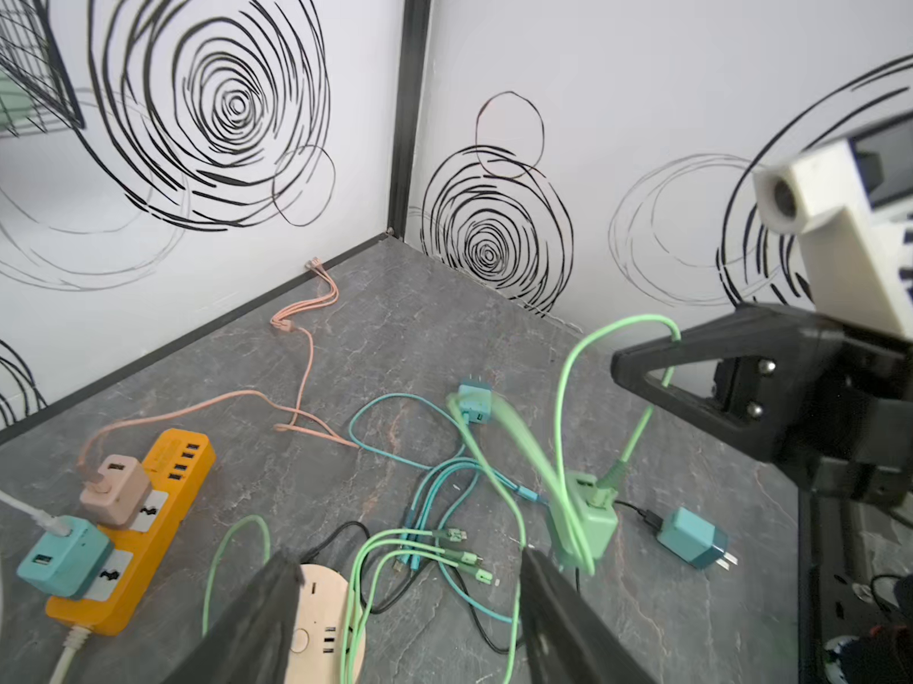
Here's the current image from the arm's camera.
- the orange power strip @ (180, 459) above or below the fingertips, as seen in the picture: above
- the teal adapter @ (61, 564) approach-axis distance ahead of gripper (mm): 116
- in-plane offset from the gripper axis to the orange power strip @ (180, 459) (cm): left by 22.1 / down by 17.0
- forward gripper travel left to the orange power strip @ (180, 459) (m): 0.229
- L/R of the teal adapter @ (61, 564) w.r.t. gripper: left
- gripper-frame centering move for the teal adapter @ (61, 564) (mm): left by 240 / down by 156
